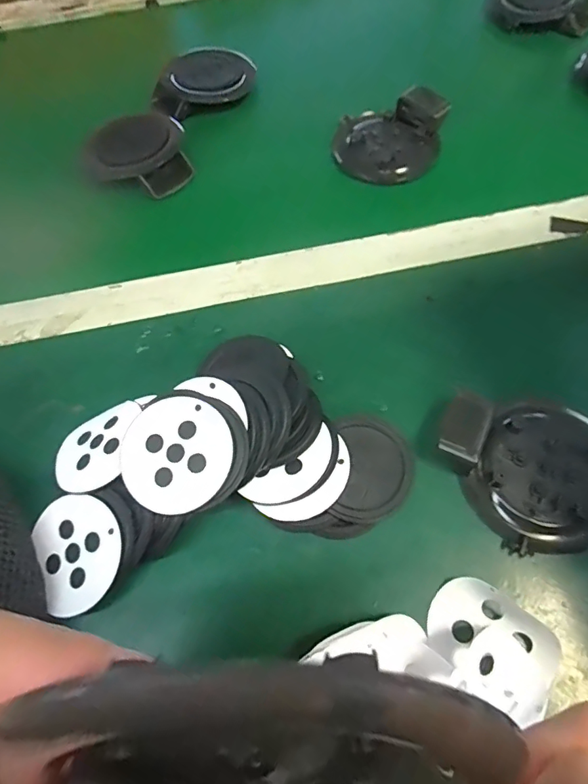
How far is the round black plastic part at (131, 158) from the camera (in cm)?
42.1
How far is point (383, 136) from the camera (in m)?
0.399
